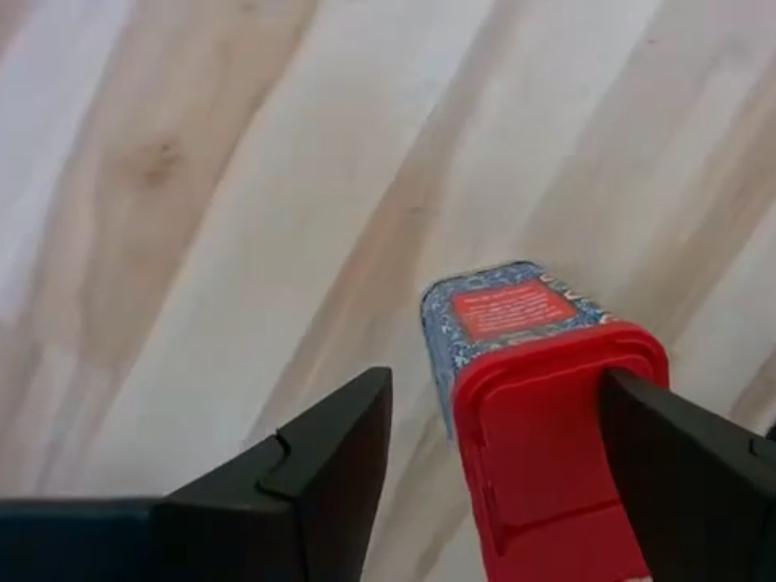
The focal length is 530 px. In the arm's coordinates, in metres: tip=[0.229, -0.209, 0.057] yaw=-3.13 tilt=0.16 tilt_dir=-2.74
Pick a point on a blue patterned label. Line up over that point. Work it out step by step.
Blue patterned label: at (498, 307)
Spot straight below the gripper: (499, 387)
Offset right in the picture ≈ 0.006 m
Offset up in the picture ≈ 0.008 m
Picture right, in the arm's axes = (cos(yaw), sin(yaw)) = (cos(-3.13), sin(-3.13)) = (-1.000, -0.012)
Picture up, in the arm's axes = (-sin(yaw), cos(yaw)) = (0.012, -1.000)
Move = offset right × picture right + offset up × picture up = 0.006 × (-1.000, -0.012) + 0.008 × (0.012, -1.000) = (-0.006, -0.008) m
Goal = tip + move = (0.229, -0.209) + (-0.006, -0.008) = (0.223, -0.217) m
Distance to move = √((-0.006)² + (-0.008)²) = 0.010 m
Lined up before moving (within 0.02 m)? 0.010 < 0.02, so yes
